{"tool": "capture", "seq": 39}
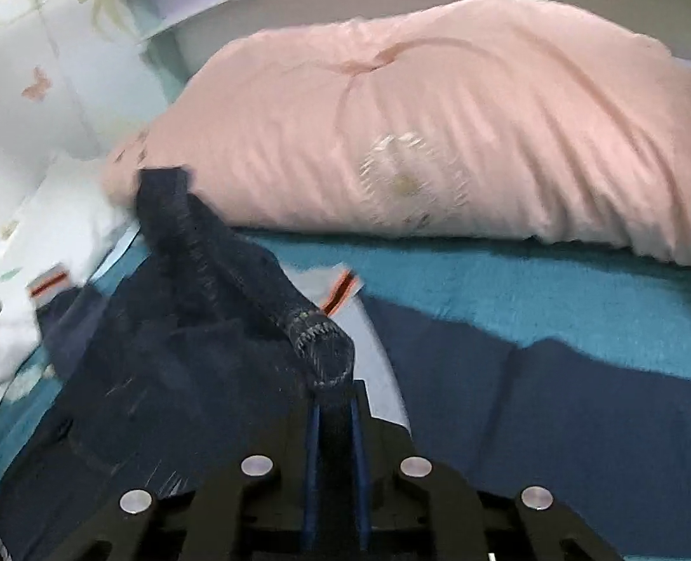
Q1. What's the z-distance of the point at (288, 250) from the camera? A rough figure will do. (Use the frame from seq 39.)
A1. 549 millimeters

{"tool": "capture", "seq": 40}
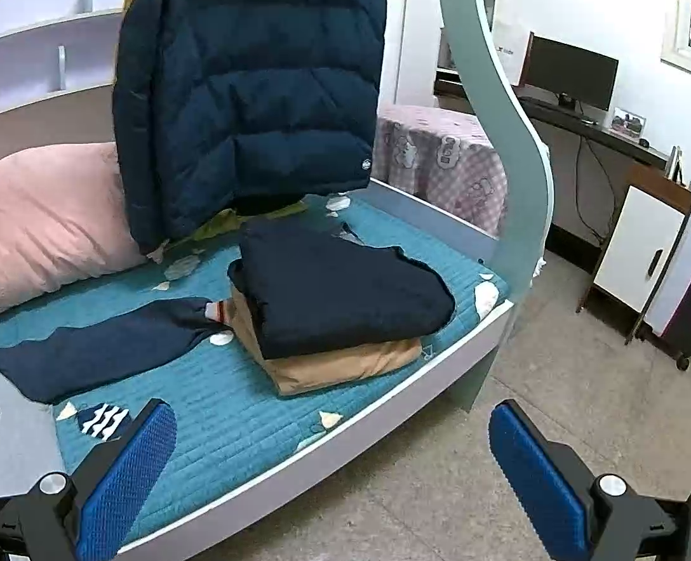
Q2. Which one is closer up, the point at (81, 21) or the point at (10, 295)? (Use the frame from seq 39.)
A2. the point at (10, 295)

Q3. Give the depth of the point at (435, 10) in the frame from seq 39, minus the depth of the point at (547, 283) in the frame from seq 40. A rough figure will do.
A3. -1263 millimeters

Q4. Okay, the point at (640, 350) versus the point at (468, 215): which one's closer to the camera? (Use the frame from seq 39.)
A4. the point at (640, 350)

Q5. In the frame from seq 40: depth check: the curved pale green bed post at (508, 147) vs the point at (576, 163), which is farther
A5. the point at (576, 163)

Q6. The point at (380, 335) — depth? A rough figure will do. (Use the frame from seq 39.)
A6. 383 millimeters

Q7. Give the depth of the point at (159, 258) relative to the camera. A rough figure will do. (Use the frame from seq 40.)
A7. 786 millimeters

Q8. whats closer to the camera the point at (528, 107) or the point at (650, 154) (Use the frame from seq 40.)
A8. the point at (650, 154)

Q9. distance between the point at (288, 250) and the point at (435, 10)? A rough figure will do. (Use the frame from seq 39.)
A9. 476 millimeters

